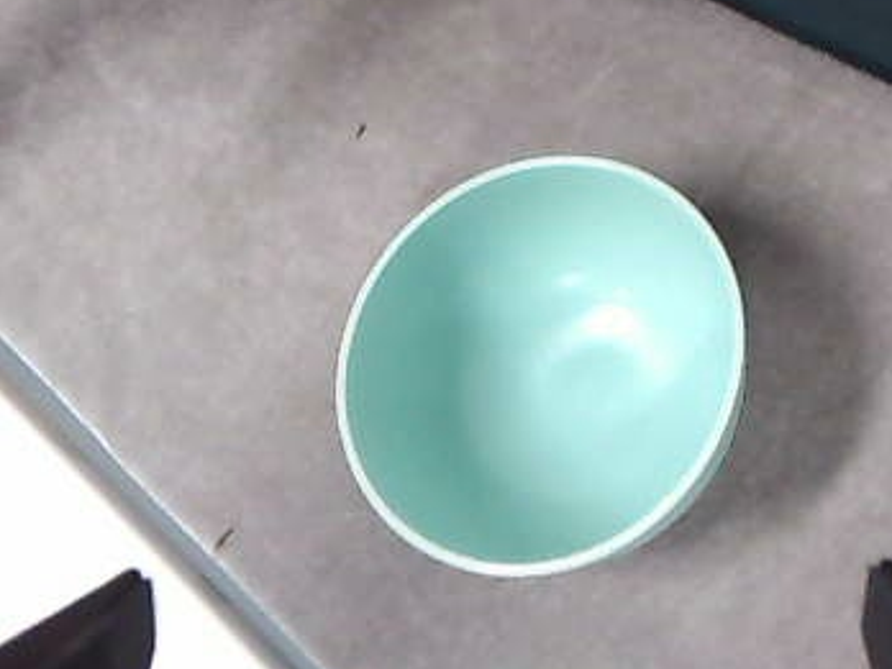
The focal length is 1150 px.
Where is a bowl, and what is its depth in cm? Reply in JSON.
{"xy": [544, 360], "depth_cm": 37.2}
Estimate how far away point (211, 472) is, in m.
0.409
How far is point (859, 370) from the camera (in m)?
0.335
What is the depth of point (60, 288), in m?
0.469
